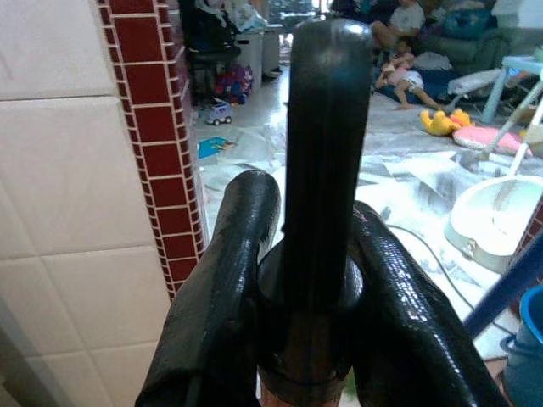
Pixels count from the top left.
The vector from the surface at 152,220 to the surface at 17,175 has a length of 7 inches.
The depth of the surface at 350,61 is 2 inches.
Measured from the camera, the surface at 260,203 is 3 inches away.
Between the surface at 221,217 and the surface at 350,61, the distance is 2 inches.
